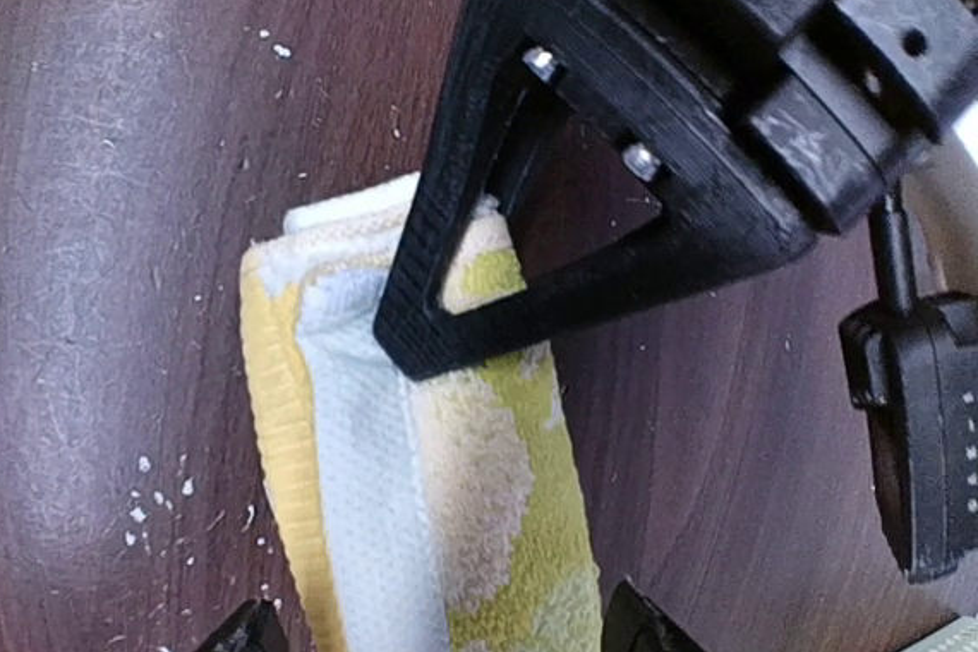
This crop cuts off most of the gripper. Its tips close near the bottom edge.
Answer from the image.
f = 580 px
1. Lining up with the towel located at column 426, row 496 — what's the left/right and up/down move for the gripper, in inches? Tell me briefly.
Just 0.1 inches left and 0.6 inches up.
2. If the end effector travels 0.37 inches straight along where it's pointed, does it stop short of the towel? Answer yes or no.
Yes.
